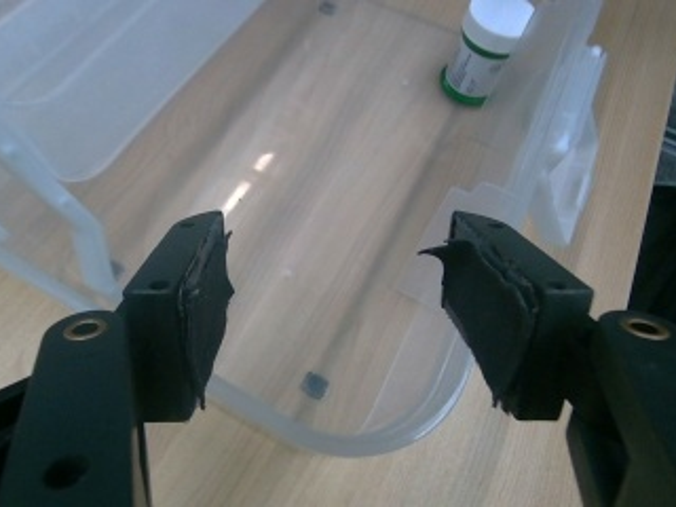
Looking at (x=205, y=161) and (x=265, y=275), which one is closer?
(x=265, y=275)

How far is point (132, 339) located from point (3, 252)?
0.207 metres

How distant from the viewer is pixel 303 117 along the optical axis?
0.291 metres

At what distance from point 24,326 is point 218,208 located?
0.114m

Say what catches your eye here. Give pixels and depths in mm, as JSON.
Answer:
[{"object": "small white bottle", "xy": [484, 47], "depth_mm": 269}]

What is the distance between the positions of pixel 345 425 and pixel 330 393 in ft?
0.051

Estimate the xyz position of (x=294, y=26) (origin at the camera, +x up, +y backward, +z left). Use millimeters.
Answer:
(165, -330, 32)

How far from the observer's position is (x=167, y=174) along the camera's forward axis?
0.260 meters

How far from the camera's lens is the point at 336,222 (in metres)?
0.259

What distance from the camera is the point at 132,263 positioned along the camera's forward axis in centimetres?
23.4

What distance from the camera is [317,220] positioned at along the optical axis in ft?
0.847

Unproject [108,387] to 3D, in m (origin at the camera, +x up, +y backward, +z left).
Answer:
(-0.018, -0.058, 0.030)

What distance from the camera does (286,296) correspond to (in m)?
0.236

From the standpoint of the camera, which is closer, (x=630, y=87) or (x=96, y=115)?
(x=96, y=115)

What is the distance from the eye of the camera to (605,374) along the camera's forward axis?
0.070m

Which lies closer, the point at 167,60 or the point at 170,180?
the point at 170,180

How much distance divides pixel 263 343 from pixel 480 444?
0.112 meters

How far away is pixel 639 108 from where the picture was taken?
32.7cm
